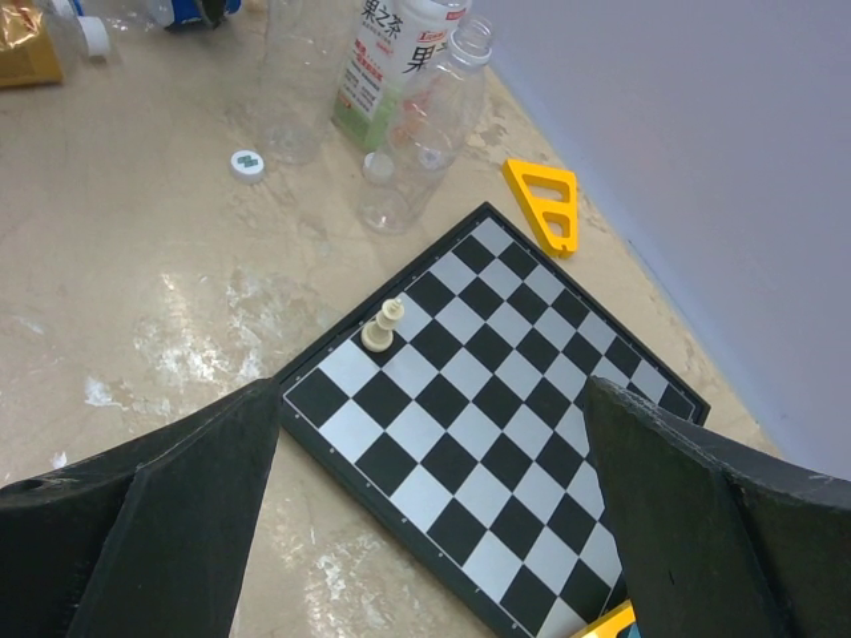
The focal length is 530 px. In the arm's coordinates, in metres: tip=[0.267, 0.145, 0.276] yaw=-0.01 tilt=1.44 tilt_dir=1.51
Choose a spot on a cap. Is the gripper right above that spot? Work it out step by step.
Cap: at (246, 162)
Spot straight below the gripper: (297, 539)
Gap right in the image ≈ -0.092 m
Gap up in the image ≈ 0.314 m
Image right, in the arm's axes = (cos(yaw), sin(yaw)) = (cos(-0.01), sin(-0.01)) = (1.000, -0.010)
Image up, in the arm's axes = (-sin(yaw), cos(yaw)) = (0.010, 1.000)
Move = gap right × image right + gap up × image up = -0.092 × (1.000, -0.010) + 0.314 × (0.010, 1.000) = (-0.089, 0.315) m
Target = tip + move = (0.267, 0.145) + (-0.089, 0.315) = (0.178, 0.460) m
Length of the move = √((-0.089)² + 0.315²) = 0.327 m
Lined up (within 0.02 m)? 0.327 ≥ 0.02, so no
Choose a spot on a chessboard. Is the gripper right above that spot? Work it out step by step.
Chessboard: at (450, 431)
Spot straight below the gripper: (297, 539)
Gap right in the image ≈ 0.104 m
Gap up in the image ≈ 0.084 m
Image right, in the arm's axes = (cos(yaw), sin(yaw)) = (cos(-0.01), sin(-0.01)) = (1.000, -0.010)
Image up, in the arm's axes = (-sin(yaw), cos(yaw)) = (0.010, 1.000)
Move = gap right × image right + gap up × image up = 0.104 × (1.000, -0.010) + 0.084 × (0.010, 1.000) = (0.105, 0.083) m
Target = tip + move = (0.267, 0.145) + (0.105, 0.083) = (0.372, 0.228) m
Length of the move = √(0.105² + 0.083²) = 0.134 m
Lined up (within 0.02 m)? 0.134 ≥ 0.02, so no
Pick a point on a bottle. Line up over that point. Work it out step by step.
Bottle: at (439, 109)
Spot straight below the gripper: (297, 539)
Gap right in the image ≈ 0.042 m
Gap up in the image ≈ 0.276 m
Image right, in the arm's axes = (cos(yaw), sin(yaw)) = (cos(-0.01), sin(-0.01)) = (1.000, -0.010)
Image up, in the arm's axes = (-sin(yaw), cos(yaw)) = (0.010, 1.000)
Move = gap right × image right + gap up × image up = 0.042 × (1.000, -0.010) + 0.276 × (0.010, 1.000) = (0.045, 0.276) m
Target = tip + move = (0.267, 0.145) + (0.045, 0.276) = (0.312, 0.421) m
Length of the move = √(0.045² + 0.276²) = 0.280 m
Lined up to begin with (within 0.02 m)? 0.280 ≥ 0.02, so no
